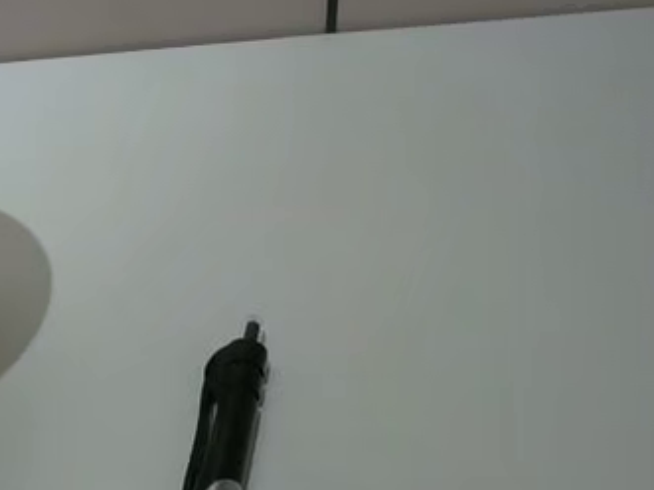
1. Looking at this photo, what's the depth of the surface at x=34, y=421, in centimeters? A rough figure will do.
22 centimeters.
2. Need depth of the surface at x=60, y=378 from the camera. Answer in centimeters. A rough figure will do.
23 centimeters.
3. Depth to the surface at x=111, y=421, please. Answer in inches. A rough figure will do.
9 inches.
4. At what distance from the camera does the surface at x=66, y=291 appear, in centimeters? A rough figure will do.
25 centimeters.
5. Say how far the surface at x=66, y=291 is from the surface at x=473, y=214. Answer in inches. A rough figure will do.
6 inches.
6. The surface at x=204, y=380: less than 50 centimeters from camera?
Yes.
